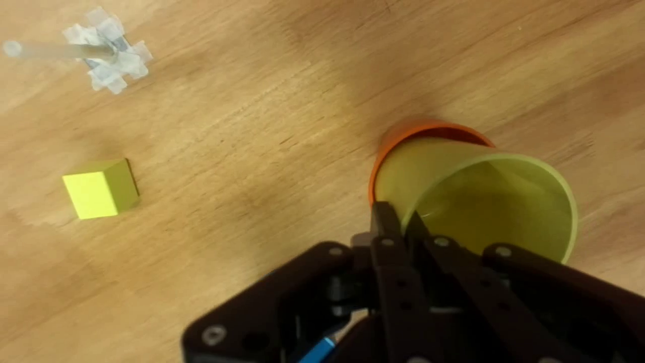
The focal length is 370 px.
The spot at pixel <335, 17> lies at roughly 25.1 cm from the camera.
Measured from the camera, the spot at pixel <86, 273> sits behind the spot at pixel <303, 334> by 20.9 cm.
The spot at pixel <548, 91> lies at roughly 28.0 cm from the camera.
